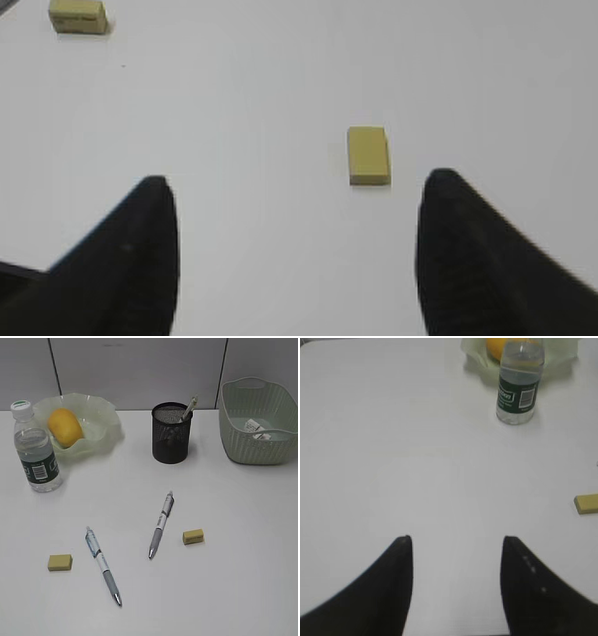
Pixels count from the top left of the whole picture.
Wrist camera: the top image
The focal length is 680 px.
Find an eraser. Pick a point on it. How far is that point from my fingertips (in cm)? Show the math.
Where the fingertips would meet: at (301, 226), depth ~ 12.1 cm
Eraser: at (367, 157), depth ~ 37.7 cm
Forward = object depth - fingertip depth = 37.7 - 12.1 = 25.6 cm
Right of the fingertips ~ 3.4 cm
Down from the fingertips ~ 1.6 cm
Total distance = sqrt(forward**2 + right**2 + down**2) = sqrt(25.6**2 + 3.4**2 + 1.6**2) = 25.9 cm
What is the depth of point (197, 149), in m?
0.39
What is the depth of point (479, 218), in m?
0.10
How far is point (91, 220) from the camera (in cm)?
36.2
